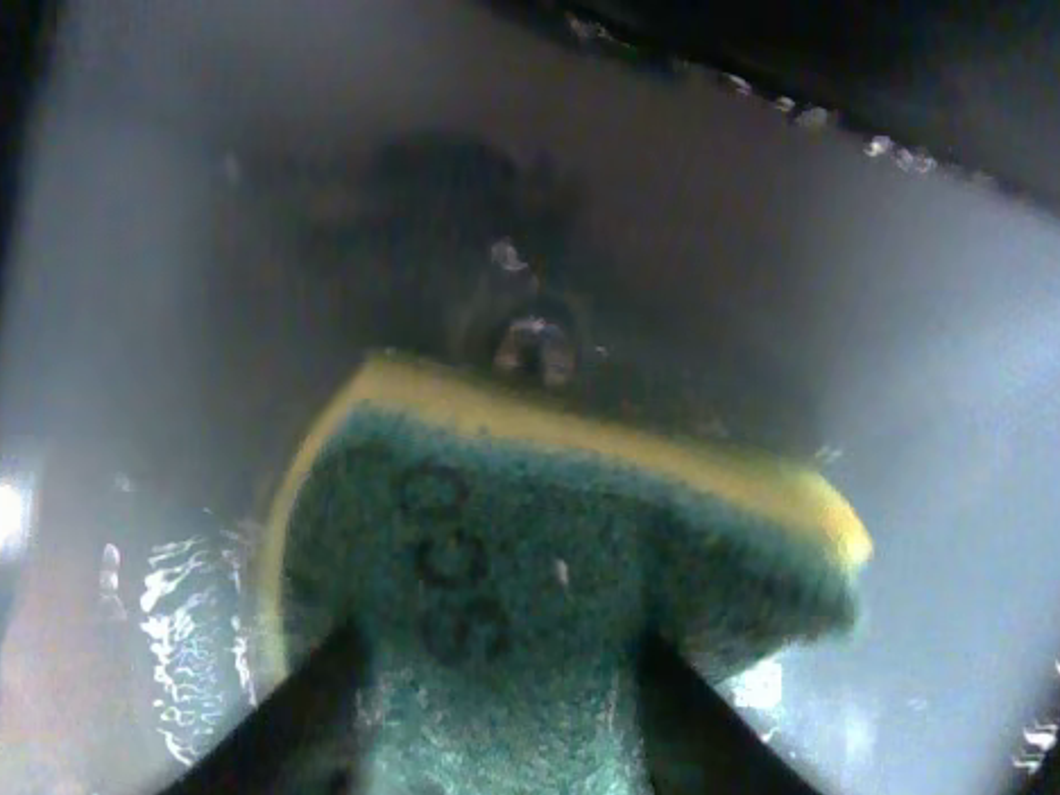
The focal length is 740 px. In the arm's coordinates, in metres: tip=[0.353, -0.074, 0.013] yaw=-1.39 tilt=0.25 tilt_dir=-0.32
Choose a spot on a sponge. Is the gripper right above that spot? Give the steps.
Sponge: at (537, 569)
Where the gripper would land: (494, 670)
Offset right in the image ≈ 0.003 m
Offset up in the image ≈ 0.020 m
Image right, in the arm's axes = (cos(yaw), sin(yaw)) = (cos(-1.39), sin(-1.39)) = (0.180, -0.984)
Image up, in the arm's axes = (-sin(yaw), cos(yaw)) = (0.984, 0.180)
Move = offset right * image right + offset up * image up = 0.003 * (0.180, -0.984) + 0.020 * (0.984, 0.180) = (0.020, 0.001) m
Goal = tip + move = (0.353, -0.074) + (0.020, 0.001) = (0.373, -0.073) m
Distance to move = sqrt(0.020^2 + 0.001^2) = 0.02002 m
Lined up (within 0.02 m)? 0.02002 >= 0.02, so no
